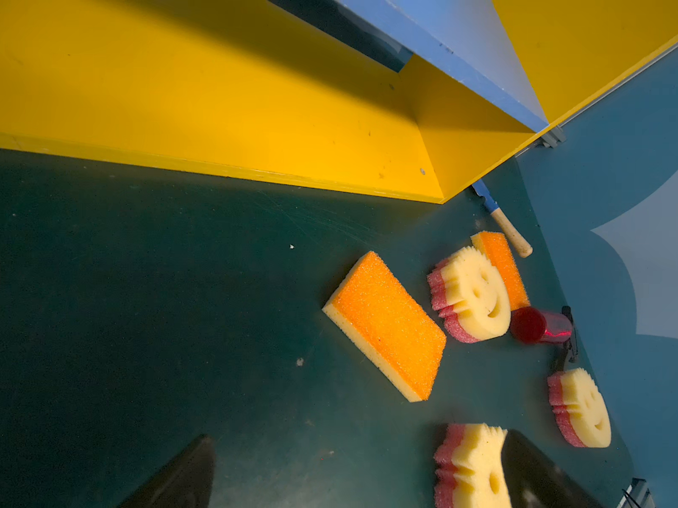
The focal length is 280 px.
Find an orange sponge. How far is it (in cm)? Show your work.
Position in the image: (370, 307)
Opposite edges: (345, 278), (436, 373)
Span in pixels = √((436 - 345)² + (373 - 278)²) = 132 px
Actual span ≈ 11.7 cm
Distance = focal length · actual span / span in pixels = 280 · 11.7 / 132 = 24.8 cm
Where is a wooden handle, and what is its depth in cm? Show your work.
Position in the image: (523, 247)
Opposite edges: (495, 210), (528, 255)
Span in pixels = √((528 - 495)² + (255 - 210)²) = 56 px
Actual span ≈ 8.8 cm
Distance = focal length · actual span / span in pixels = 280 · 8.8 / 56 = 44.0 cm
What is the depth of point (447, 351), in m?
0.31
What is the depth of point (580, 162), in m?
0.63
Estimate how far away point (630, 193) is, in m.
0.57
